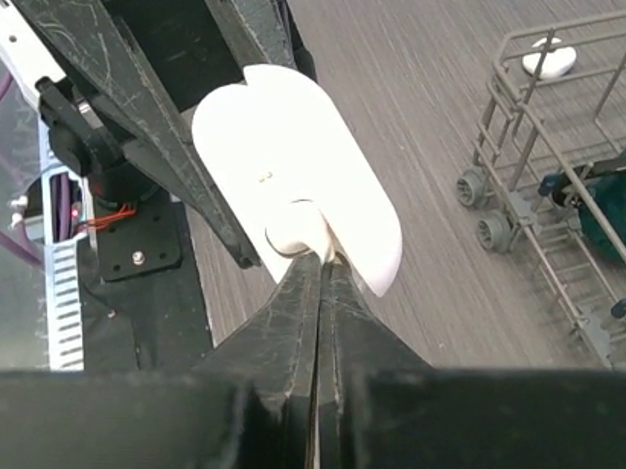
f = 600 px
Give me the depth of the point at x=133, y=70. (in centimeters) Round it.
~16cm
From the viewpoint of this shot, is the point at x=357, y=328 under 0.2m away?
yep
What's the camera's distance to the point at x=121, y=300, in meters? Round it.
~0.50m
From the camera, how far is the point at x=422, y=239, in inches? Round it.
~21in
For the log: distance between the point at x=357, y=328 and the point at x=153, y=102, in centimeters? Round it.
~9cm
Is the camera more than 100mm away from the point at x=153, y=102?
yep
